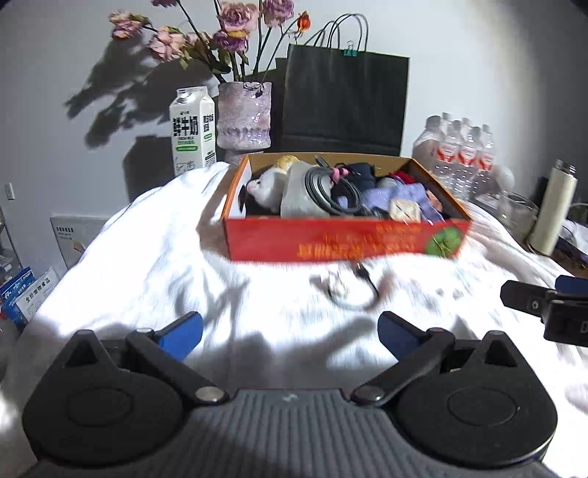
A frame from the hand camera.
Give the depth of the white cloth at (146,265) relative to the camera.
Looks like 31.7cm.

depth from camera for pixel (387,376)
Roughly 6.6cm.

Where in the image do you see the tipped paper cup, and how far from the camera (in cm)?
This photo doesn't show any tipped paper cup.

